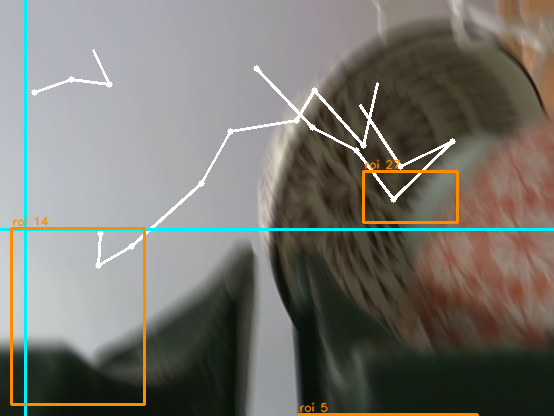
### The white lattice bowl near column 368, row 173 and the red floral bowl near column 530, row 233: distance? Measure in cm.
8.1 cm

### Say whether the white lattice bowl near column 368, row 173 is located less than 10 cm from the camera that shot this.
No

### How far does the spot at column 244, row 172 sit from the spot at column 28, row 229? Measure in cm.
26.1 cm

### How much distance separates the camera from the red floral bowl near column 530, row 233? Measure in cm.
10.1 cm

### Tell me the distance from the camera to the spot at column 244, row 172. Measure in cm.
53.5 cm

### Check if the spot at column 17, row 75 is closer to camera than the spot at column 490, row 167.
No

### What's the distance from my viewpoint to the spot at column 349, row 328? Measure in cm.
8.6 cm

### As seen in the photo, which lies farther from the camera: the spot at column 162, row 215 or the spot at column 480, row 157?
The spot at column 162, row 215

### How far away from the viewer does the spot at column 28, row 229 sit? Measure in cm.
58.6 cm

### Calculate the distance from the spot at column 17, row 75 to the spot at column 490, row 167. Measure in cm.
61.0 cm

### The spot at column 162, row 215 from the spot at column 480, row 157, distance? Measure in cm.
45.2 cm

